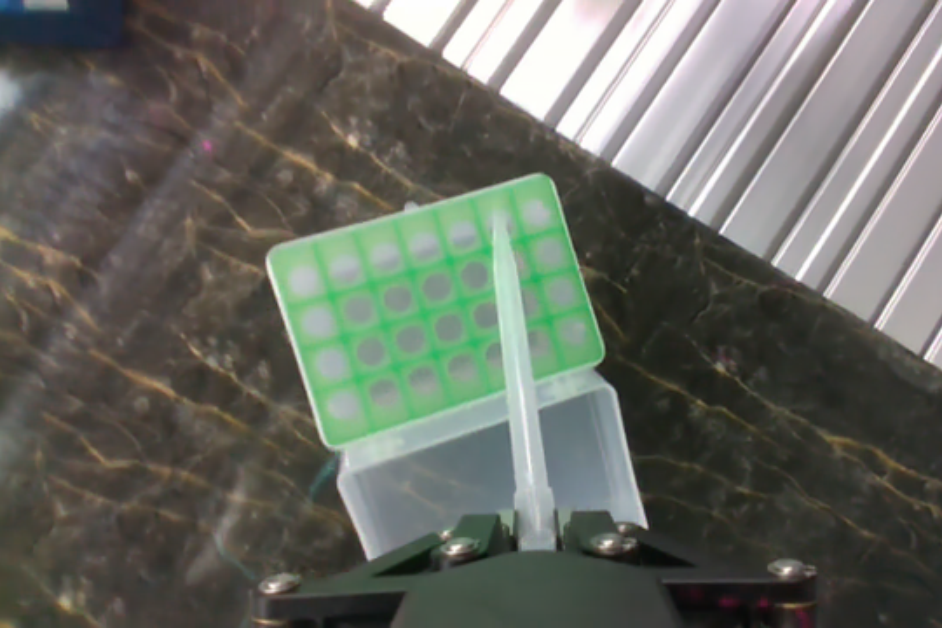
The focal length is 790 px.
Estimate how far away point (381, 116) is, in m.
0.460
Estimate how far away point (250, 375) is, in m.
0.445
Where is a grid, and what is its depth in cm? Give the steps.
Position in the image: (382, 281)
Edges: (295, 350), (576, 260)
Size in the image = √((576 − 295)² + (350 − 260)²) = 295 px
True size ≈ 11.7 cm
Depth = focal length × true size / size in the image = 790 × 11.7 / 295 = 31.3 cm
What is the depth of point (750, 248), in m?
0.491
